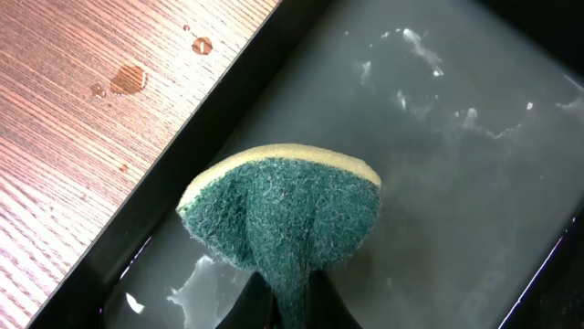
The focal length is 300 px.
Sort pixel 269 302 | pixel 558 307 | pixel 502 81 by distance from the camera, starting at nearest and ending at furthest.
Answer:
pixel 269 302 < pixel 558 307 < pixel 502 81

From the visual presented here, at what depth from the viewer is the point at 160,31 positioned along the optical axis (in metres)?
0.15

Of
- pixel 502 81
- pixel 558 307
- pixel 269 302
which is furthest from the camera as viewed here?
pixel 502 81

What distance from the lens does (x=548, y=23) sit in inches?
5.76

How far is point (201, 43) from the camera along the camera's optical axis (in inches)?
6.10

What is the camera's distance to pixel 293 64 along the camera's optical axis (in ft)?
0.50

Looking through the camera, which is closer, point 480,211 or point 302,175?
point 302,175

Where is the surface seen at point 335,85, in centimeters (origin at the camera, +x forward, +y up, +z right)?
(15.4, 4.1, 2.2)

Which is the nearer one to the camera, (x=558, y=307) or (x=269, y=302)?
(x=269, y=302)

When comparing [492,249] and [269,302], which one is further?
[492,249]

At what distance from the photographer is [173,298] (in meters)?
0.15

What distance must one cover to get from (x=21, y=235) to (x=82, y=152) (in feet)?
0.17

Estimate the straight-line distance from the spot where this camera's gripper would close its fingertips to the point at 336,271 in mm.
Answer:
64

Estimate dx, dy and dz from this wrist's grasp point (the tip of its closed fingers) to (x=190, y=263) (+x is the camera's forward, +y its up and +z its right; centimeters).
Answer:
(5.2, -1.5, -5.0)

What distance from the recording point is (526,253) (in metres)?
0.15

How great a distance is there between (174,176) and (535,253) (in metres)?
0.18

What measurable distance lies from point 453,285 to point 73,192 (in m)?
0.20

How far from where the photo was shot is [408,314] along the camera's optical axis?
0.15 m

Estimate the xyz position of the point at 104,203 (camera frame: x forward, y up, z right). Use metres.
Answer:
(0.149, -0.019, -0.096)

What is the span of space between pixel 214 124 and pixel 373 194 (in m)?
0.08

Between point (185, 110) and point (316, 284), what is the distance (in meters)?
0.12

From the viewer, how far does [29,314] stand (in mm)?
147

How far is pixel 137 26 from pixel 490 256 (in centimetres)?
22.1

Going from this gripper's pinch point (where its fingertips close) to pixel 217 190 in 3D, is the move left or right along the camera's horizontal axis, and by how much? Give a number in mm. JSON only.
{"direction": "left", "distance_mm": 20}

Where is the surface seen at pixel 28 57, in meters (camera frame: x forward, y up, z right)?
(0.151, 0.056, -0.136)

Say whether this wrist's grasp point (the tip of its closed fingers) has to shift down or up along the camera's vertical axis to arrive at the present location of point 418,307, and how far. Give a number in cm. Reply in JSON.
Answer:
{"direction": "down", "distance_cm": 3.9}

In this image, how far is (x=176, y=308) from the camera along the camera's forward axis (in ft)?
0.48
